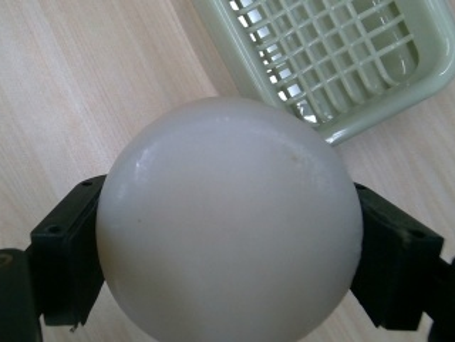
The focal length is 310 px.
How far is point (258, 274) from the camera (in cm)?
7.1
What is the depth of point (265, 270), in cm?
7.1
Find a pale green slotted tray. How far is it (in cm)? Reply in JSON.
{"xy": [341, 60], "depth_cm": 14.8}
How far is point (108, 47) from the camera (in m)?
0.169
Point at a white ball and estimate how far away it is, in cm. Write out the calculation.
Location: (231, 232)
Edges: (97, 220), (360, 220)
Size in pixels = 360 - 97 = 263 px
True size ~ 6.3 cm
Distance from the camera = focal length * true size / size in pixels = 310 * 6.3 / 263 = 7.4 cm
